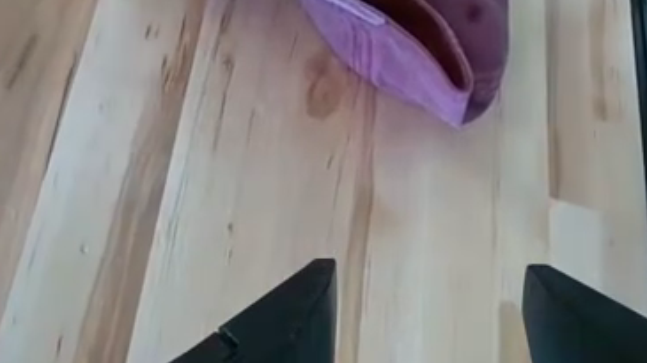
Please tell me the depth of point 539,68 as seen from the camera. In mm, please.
381 mm
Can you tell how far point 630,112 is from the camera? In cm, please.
40.8 cm
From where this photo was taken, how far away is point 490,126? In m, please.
0.345 m
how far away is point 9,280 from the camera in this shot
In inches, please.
8.9 in
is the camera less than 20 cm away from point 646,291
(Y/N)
N
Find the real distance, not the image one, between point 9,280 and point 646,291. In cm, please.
35.9 cm
